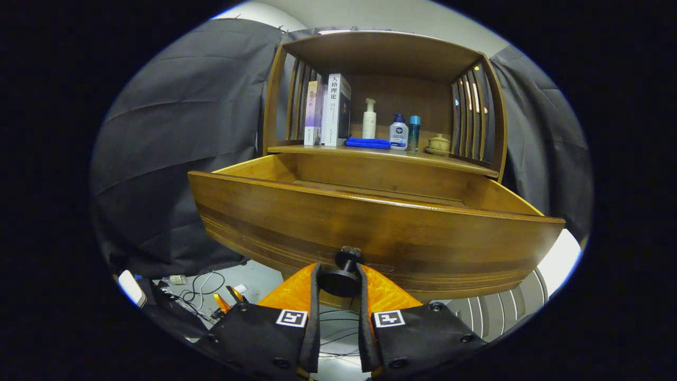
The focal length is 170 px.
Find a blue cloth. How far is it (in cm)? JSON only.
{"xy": [368, 143], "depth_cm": 48.4}
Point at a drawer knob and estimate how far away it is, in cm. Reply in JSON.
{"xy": [341, 275], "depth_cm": 11.0}
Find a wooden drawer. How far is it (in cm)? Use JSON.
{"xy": [370, 233], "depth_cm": 13.2}
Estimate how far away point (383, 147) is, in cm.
48.3
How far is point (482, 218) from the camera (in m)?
0.101
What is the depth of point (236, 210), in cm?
17.4
